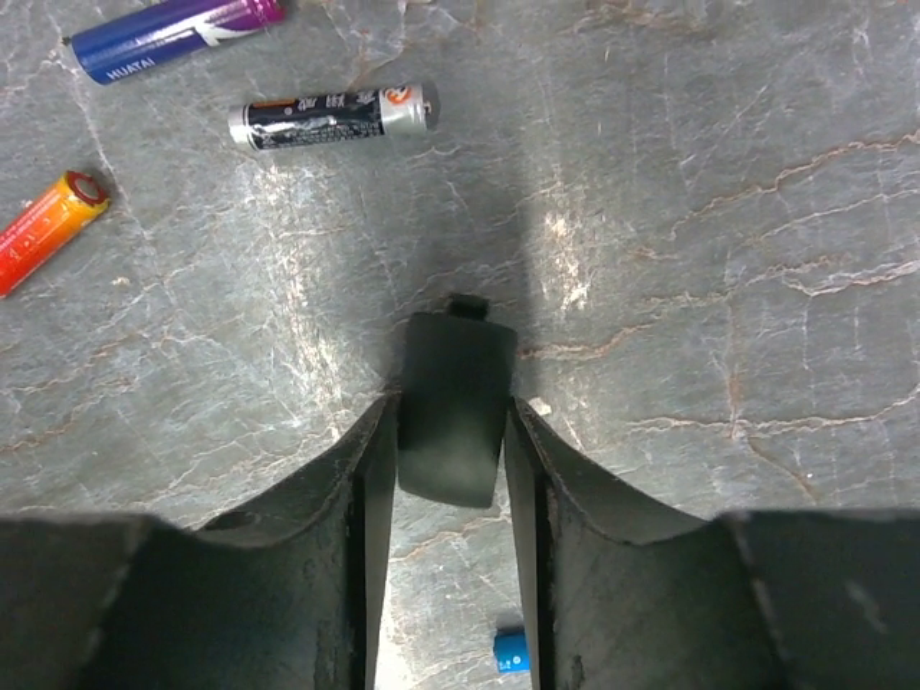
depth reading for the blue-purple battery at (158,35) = 4.4 inches
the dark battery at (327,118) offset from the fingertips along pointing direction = 1.3 inches
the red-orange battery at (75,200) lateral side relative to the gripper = left
